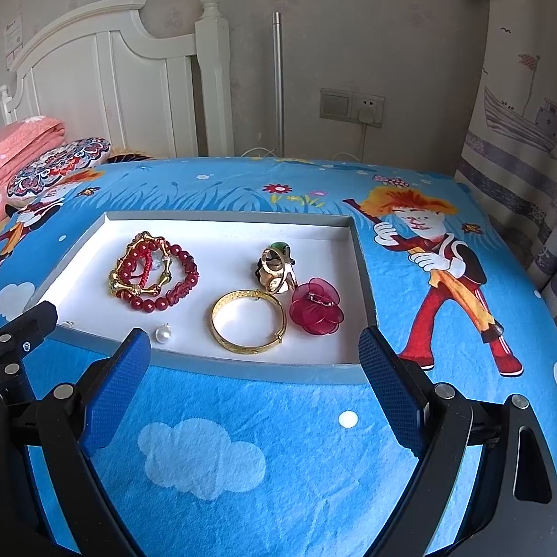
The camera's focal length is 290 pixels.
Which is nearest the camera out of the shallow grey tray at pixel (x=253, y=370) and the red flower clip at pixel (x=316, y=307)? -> The shallow grey tray.
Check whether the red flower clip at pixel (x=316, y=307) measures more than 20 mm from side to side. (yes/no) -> Yes.
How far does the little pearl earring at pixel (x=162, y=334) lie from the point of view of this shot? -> 215 mm.
